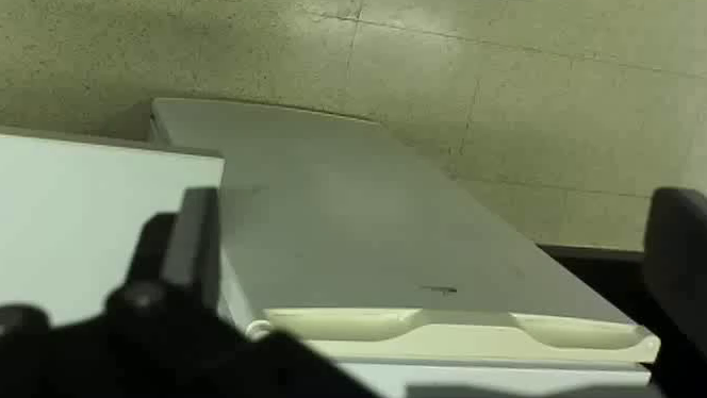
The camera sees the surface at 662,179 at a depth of 7.0 ft.
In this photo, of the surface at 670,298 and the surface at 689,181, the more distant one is the surface at 689,181.
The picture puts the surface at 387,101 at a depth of 5.9 ft.
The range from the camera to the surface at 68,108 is 5.1 ft.
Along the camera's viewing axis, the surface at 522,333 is 2.9 ft out.
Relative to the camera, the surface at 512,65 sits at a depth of 6.1 ft.
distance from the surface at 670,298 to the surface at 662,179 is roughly 6.9 ft
